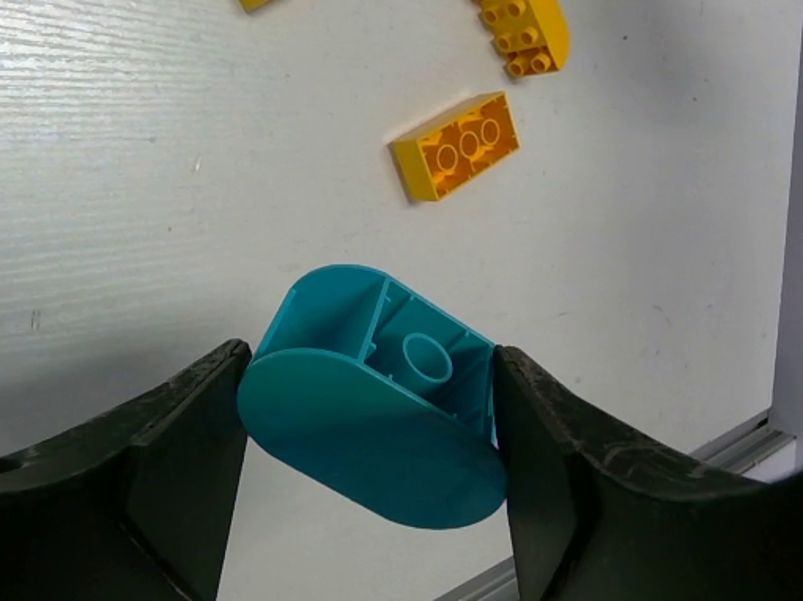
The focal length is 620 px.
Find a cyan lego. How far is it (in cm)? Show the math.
Pixel: (375, 401)
Opposite edges: (268, 331), (500, 460)
Size in the image = √((500 − 268)² + (460 − 331)²) = 265 px
Actual size ≈ 5.7 cm
Depth = focal length × actual size ÷ size in the image = 620 × 5.7 ÷ 265 = 13.3 cm
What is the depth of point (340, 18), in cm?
27.7
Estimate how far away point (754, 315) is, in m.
0.59
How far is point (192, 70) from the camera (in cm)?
24.0
